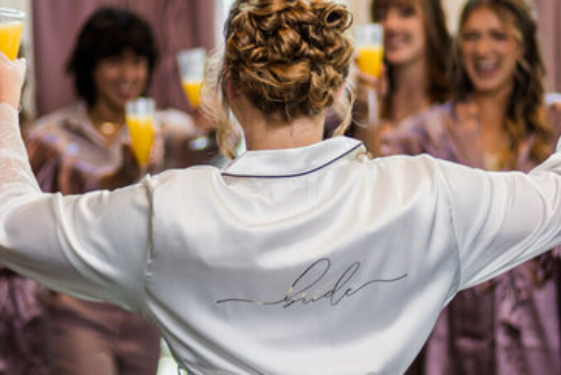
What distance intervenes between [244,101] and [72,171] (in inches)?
55.1

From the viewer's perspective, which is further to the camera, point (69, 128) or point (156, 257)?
point (69, 128)

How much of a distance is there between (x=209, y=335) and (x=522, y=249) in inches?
16.6

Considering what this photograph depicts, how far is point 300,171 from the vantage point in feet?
5.01

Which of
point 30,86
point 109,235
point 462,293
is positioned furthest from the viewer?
point 30,86

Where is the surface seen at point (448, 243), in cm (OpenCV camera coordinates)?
(21, 7, 153)

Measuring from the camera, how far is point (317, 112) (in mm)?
1581

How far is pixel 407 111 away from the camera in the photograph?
3.18 meters

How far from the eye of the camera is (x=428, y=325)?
63.7 inches

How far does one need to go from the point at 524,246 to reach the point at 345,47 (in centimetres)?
35

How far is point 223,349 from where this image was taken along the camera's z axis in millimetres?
1534

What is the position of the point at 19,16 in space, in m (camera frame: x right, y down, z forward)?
(-0.39, -0.26, 1.82)

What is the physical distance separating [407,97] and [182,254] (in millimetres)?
1786

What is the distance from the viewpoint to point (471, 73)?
2.80 m

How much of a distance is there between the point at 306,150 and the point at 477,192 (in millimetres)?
223

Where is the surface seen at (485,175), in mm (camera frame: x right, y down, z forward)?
(263, -16, 1550)

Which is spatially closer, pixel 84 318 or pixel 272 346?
pixel 272 346

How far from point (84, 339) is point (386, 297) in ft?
4.84

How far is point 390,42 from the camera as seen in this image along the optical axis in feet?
10.3

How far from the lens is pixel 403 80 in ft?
10.4

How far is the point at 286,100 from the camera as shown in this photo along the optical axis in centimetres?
155

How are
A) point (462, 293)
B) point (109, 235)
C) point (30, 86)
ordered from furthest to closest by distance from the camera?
point (30, 86), point (462, 293), point (109, 235)

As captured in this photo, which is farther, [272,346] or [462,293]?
[462,293]
